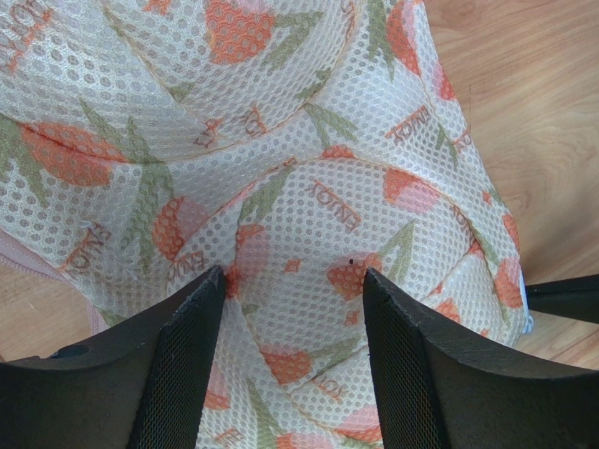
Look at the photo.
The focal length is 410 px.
depth reading for the point at <52, 104> (centimetres):
12.1
depth diff the point at <375, 98> - the point at <495, 420> (centimetres):
9.1
camera depth of the point at <526, 279> (centimetres):
21.6
